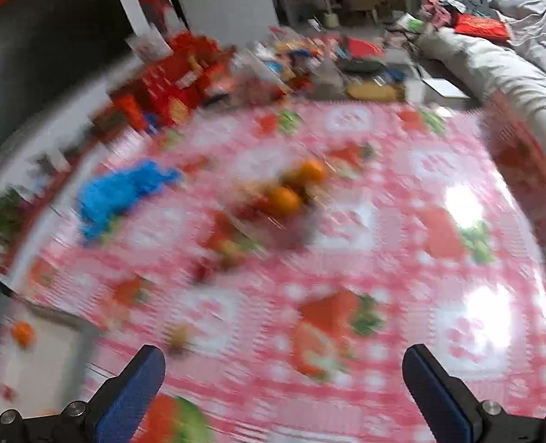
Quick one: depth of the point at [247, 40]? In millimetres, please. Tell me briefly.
From the lens, the point at [247, 40] is about 3816 millimetres away.
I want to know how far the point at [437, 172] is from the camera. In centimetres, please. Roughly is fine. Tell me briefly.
The range from the camera to the point at [437, 172] is 33 centimetres.
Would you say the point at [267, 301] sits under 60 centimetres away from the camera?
yes
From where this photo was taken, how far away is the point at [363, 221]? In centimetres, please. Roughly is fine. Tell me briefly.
The z-distance from the camera to the point at [363, 221] is 30 centimetres.
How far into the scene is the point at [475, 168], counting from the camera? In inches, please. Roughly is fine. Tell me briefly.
Relative to the camera, the point at [475, 168] sits at a depth of 12 inches.
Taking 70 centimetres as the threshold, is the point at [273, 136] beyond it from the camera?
no
